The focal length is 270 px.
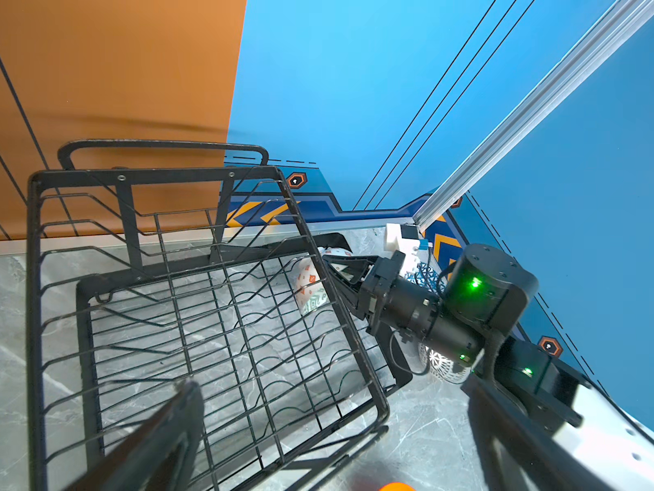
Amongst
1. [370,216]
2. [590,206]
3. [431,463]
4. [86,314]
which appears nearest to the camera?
[86,314]

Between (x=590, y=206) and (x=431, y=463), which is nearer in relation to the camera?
(x=431, y=463)

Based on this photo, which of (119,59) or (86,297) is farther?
(86,297)

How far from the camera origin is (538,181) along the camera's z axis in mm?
583

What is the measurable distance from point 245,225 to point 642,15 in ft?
2.546

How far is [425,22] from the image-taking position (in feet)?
1.185

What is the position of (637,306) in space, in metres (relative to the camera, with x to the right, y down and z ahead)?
(0.561, 0.103, 0.473)

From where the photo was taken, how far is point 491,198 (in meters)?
0.674

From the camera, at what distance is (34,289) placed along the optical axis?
18.5 centimetres

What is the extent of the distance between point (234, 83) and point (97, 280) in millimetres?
287

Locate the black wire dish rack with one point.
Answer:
(376, 395)

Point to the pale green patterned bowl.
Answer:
[310,284]

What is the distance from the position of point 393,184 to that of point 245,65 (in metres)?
0.427

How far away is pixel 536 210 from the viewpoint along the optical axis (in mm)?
591

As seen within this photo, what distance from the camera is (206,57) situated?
31.1cm

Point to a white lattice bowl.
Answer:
(439, 363)

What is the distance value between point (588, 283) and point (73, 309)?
2.870 feet

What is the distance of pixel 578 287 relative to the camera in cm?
54.0

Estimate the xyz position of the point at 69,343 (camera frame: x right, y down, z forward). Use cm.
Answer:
(-32.8, 11.7, 36.8)

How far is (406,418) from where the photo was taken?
49.0cm
